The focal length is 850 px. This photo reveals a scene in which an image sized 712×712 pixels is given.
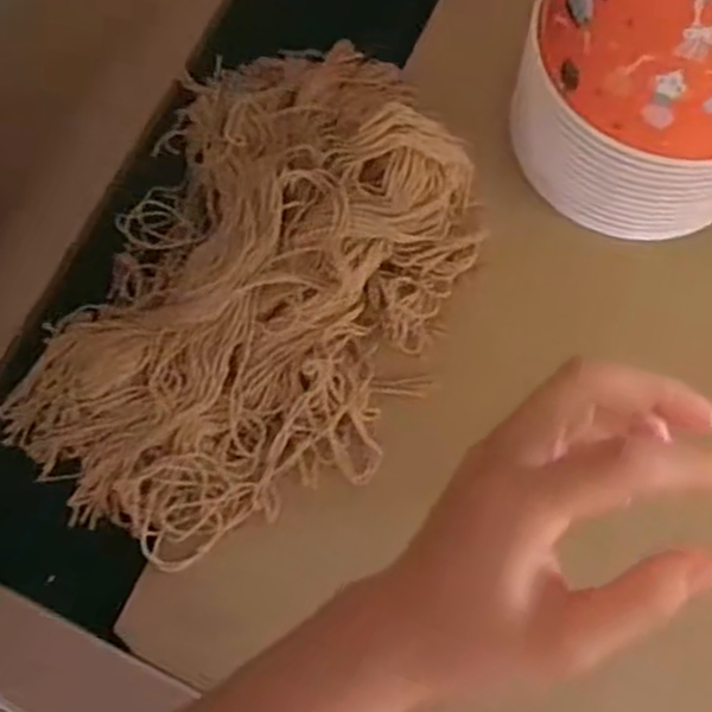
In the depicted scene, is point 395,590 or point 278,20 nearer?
point 395,590

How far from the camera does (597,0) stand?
0.39 m

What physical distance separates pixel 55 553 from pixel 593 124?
21.12 inches

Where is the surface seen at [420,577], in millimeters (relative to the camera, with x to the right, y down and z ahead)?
(22, 74, 291)

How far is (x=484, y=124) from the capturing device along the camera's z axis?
2.196ft

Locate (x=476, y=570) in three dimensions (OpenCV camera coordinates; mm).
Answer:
(37, 66, 267)

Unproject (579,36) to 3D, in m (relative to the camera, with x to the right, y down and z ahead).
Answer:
(0.110, -0.158, 0.413)

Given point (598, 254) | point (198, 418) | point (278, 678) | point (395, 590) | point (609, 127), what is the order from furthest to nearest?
point (598, 254) > point (198, 418) > point (609, 127) > point (278, 678) > point (395, 590)

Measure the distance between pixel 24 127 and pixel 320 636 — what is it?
0.59m

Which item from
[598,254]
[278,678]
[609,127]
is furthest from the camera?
[598,254]

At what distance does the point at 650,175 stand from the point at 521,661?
29.3 centimetres

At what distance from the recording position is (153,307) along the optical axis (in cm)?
50.9

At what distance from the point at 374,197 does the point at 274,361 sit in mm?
109

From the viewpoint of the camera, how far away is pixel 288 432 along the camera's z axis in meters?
0.49

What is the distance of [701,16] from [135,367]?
1.090 feet

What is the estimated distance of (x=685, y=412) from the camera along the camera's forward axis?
27.4cm

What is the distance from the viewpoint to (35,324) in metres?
0.55

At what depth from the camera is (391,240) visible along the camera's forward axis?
0.50 m

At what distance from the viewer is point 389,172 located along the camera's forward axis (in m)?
0.46

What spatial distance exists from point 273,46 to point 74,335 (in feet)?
0.81

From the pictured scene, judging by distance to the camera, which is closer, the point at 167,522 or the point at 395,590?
the point at 395,590

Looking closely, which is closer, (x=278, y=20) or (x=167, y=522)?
(x=167, y=522)

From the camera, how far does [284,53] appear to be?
0.58m
